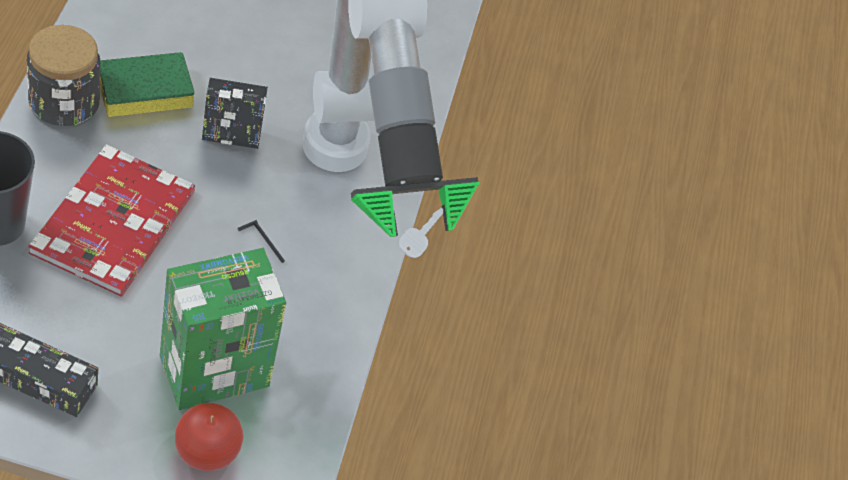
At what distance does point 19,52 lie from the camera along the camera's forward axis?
9.569ft

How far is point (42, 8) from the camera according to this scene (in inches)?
117.92

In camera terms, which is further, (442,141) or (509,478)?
(442,141)

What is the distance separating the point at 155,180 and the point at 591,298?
1.267 metres

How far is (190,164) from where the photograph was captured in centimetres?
177.7

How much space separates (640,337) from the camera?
2.789 metres

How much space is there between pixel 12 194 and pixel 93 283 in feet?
0.458

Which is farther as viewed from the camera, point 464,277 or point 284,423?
point 464,277

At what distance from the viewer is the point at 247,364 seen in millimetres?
1558

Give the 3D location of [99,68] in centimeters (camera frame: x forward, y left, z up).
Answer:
(174.2, 37.9, 20.0)

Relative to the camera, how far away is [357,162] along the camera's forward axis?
5.933ft

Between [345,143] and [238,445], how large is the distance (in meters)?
0.435

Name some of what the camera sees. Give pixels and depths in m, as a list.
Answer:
- box (234, 113): 1.759 m

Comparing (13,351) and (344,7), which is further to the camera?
(344,7)

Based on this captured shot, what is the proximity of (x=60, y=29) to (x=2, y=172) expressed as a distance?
7.61 inches

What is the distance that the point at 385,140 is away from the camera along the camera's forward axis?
1457mm

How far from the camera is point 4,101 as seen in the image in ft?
9.313

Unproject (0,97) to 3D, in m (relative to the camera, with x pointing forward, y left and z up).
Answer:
(2.842, 0.807, 0.271)
